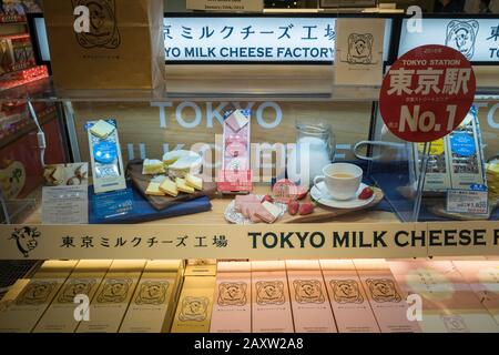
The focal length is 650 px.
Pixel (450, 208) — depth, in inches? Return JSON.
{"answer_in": 53.6}

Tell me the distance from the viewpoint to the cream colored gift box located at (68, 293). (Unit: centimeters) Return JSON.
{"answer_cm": 141.6}

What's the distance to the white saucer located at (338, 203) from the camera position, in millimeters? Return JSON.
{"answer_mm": 1402}

